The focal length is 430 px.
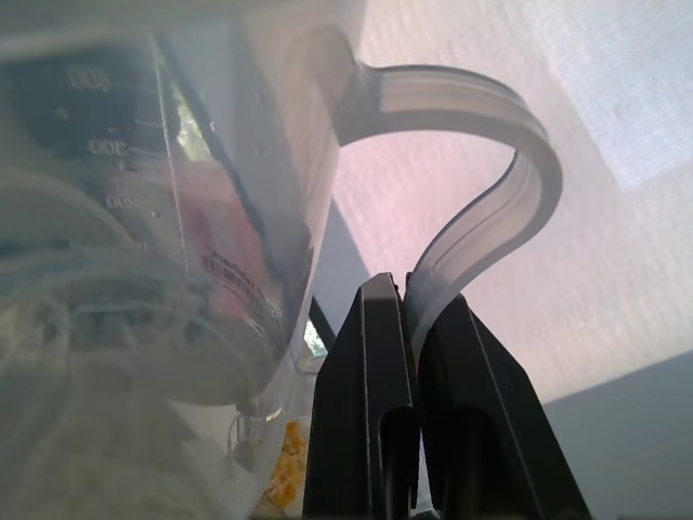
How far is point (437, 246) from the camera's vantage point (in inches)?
3.26

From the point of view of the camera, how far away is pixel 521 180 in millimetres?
68

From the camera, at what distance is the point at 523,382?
0.209ft

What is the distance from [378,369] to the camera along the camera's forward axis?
2.59 inches

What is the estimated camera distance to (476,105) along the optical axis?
64 mm

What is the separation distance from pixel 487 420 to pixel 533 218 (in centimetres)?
3.3

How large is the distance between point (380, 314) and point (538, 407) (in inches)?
1.11

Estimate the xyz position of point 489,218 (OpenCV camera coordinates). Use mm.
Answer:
(26, -7, 76)

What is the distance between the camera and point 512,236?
0.241 ft

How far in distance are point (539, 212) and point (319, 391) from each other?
0.152 ft

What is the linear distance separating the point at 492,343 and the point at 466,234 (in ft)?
0.069

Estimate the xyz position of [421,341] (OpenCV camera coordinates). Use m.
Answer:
(0.014, 0.014, 0.073)

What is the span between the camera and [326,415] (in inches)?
2.54

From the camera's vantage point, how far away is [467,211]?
3.27 inches

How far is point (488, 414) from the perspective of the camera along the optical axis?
6.2cm

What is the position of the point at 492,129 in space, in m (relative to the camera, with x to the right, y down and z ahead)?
(0.023, -0.020, 0.065)
